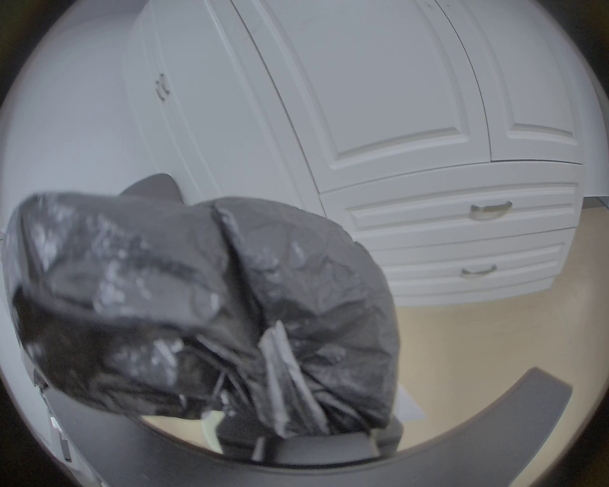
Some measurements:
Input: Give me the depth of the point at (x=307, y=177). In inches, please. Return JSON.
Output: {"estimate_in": 15.0}
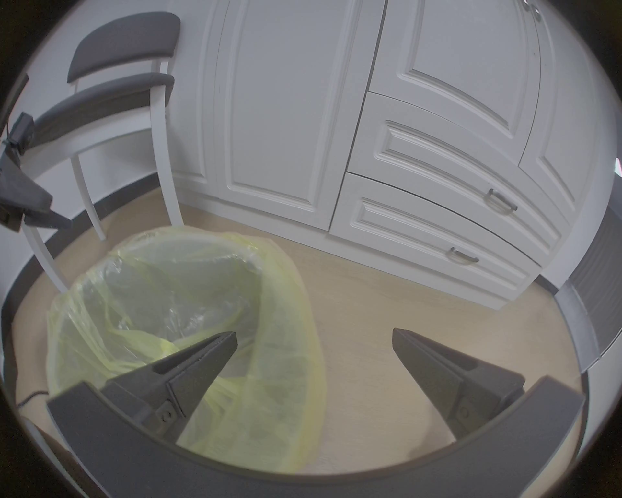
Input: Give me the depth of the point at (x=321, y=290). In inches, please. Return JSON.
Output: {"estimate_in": 16.9}
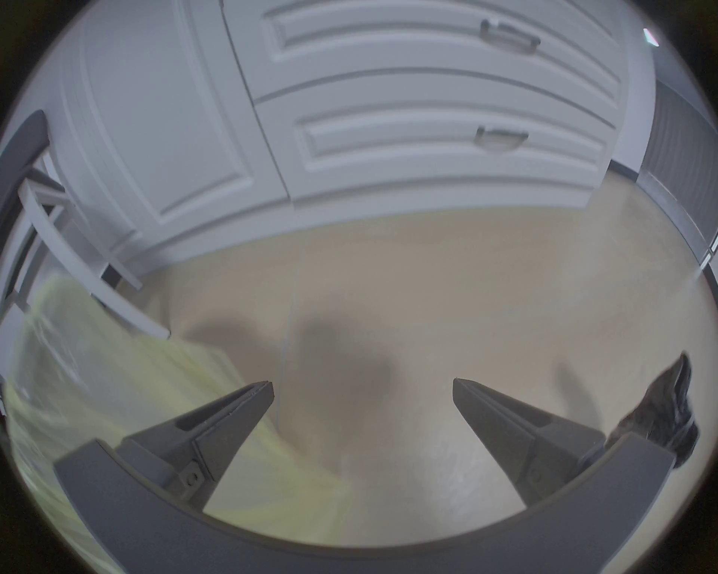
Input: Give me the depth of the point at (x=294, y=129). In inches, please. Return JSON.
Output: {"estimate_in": 9.4}
